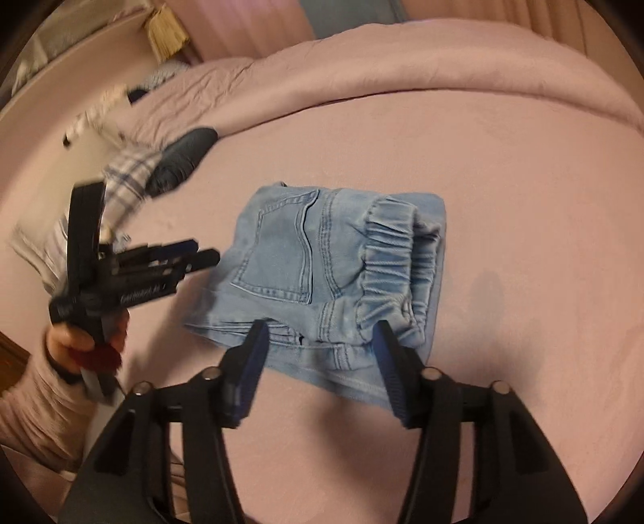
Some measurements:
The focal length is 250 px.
[request] Looking at this photo, what's the depth of pixel [215, 179]?
[reply] It's roughly 0.439 m from the lens.
[request] Who's closer to the camera, pixel [530, 309] or pixel [214, 392]?
[reply] The closer one is pixel [214, 392].
[request] Relative to the camera, is pixel [403, 440] farther off than pixel [281, 433]? Write 1 for yes and 0 for no.
[reply] 0
[request] Let me know the depth of pixel [411, 71].
[reply] 0.337 m from the camera.
[request] Estimate how far pixel [530, 309] lies from pixel [403, 440] in the physical scene.
[reply] About 0.122 m.
